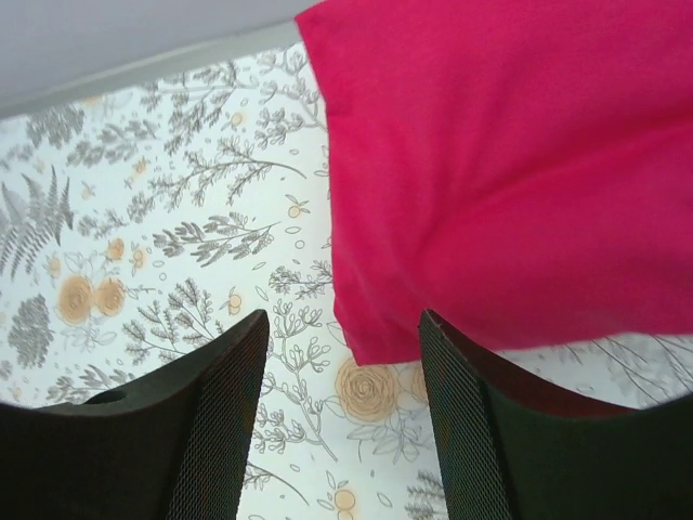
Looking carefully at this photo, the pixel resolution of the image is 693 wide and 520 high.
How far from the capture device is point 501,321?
0.615 feet

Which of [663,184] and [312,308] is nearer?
[663,184]

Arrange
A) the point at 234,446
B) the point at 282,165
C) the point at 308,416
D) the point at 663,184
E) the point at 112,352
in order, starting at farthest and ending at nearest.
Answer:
the point at 112,352 → the point at 282,165 → the point at 308,416 → the point at 663,184 → the point at 234,446

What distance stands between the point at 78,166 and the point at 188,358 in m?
0.354

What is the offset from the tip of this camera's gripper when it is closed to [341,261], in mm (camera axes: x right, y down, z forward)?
(-1, -21, 75)

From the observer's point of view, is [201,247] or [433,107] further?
[201,247]

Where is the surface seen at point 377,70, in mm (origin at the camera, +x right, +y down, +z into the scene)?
(15, -96, 209)

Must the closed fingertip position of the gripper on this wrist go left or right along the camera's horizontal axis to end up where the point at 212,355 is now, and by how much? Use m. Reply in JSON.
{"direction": "left", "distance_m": 0.030}

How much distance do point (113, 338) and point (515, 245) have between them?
302 mm

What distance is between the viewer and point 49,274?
0.367 metres

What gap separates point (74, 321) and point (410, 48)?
0.331 m

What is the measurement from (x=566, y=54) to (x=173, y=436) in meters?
0.191

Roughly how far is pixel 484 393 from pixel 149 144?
343mm

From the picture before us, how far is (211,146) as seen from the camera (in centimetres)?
31.6

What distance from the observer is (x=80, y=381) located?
0.336 metres

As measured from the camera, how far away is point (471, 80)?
0.185 m

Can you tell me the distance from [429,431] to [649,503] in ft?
0.663

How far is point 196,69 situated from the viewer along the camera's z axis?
1.092ft

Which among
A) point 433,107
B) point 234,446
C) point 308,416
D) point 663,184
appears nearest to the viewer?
point 234,446

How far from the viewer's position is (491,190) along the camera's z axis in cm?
18.9

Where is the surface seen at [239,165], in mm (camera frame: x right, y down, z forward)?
(-76, -71, 303)

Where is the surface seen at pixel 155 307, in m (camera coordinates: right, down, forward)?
(-0.143, 0.032, 0.316)

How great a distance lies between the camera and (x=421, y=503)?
8.95 inches

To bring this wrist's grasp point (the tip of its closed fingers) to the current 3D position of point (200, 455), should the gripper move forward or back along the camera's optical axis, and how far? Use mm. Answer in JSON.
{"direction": "back", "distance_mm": 67}

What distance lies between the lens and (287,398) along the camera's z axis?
26.6 cm

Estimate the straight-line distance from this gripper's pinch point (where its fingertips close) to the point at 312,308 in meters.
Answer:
0.120

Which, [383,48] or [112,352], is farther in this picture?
[112,352]
